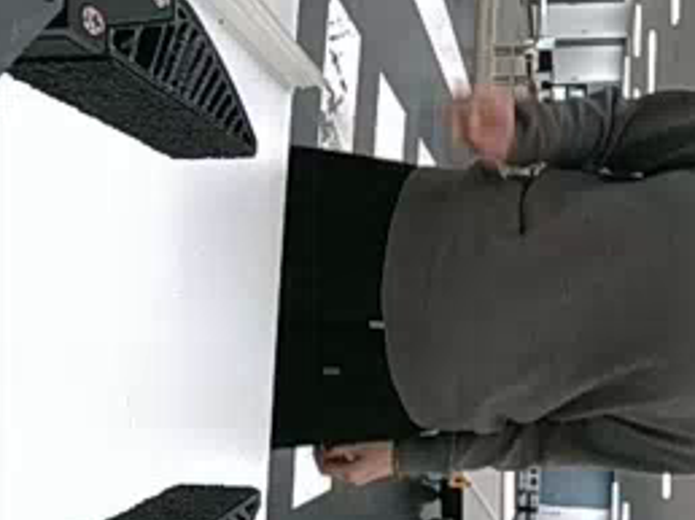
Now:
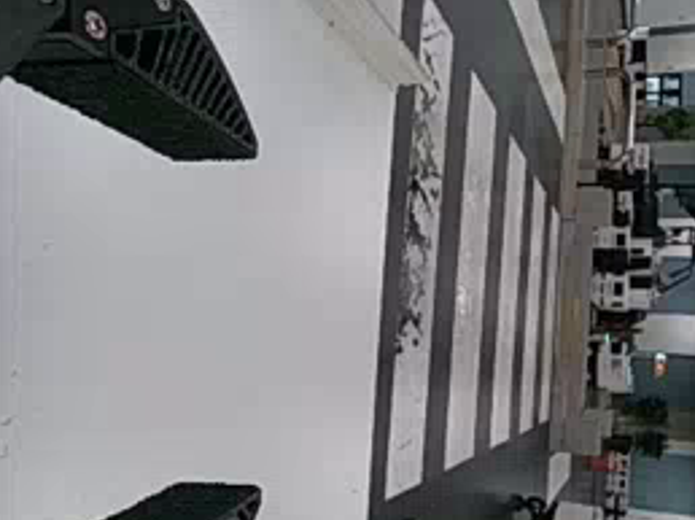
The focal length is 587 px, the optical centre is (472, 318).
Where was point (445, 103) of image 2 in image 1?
[353, 104]
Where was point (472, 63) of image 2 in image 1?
[380, 64]
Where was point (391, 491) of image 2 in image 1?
[299, 500]
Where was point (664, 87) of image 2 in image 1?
[569, 96]
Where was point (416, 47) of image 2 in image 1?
[319, 47]
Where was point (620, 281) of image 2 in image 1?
hidden
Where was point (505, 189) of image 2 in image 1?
hidden
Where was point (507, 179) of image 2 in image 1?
hidden
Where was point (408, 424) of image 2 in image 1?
hidden
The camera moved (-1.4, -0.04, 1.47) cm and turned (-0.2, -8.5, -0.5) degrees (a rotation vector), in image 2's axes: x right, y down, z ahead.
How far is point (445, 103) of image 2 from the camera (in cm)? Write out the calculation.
Match in image 1: (353, 104)
Lens distortion: small
Without the rotation = (353, 104) rotated by (0.2, 8.5, 0.5) degrees = (443, 105)
Parallax in x = 443 - 445 = -2 px, too small to triangulate
Depth by eye ≈ 294.5 cm
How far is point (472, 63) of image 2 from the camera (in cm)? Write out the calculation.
Match in image 1: (380, 64)
Lens distortion: small
Without the rotation = (380, 64) rotated by (0.2, 8.5, 0.5) degrees = (470, 64)
Parallax in x = 470 - 472 = -2 px, too small to triangulate
Depth by eye ≈ 333.3 cm
